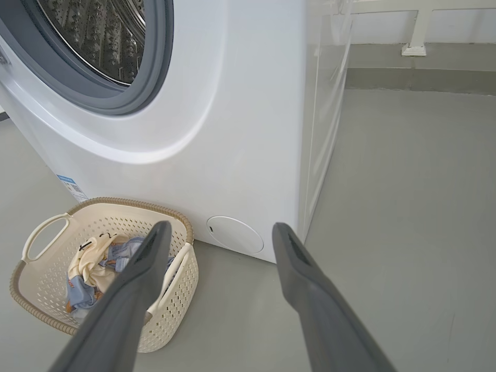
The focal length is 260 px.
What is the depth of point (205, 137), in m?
0.302
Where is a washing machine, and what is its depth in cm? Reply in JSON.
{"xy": [168, 97], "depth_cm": 30.8}
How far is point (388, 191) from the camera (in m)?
0.520
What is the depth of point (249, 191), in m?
0.333
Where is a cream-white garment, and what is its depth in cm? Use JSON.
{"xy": [96, 275], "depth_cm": 39.9}
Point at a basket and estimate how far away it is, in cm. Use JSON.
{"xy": [128, 217], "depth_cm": 48.4}
